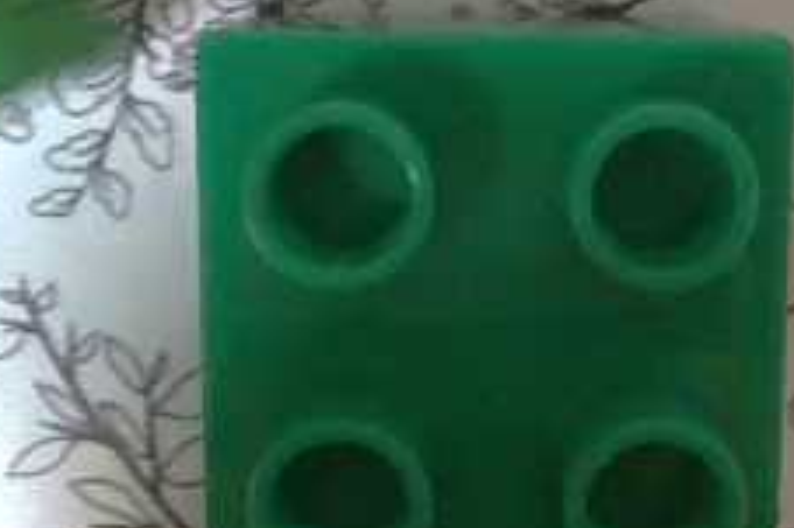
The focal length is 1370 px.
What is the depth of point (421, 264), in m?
0.070
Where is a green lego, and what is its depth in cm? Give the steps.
Location: (494, 253)
Opposite edges: (208, 500), (774, 500)
Apparent span = 774 - 208 = 566 px
Real span ~ 3.0 cm
Distance = focal length * real span / apparent span = 1370 * 3.0 / 566 = 7.3 cm
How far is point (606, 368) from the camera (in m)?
0.071
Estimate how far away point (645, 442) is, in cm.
7.2
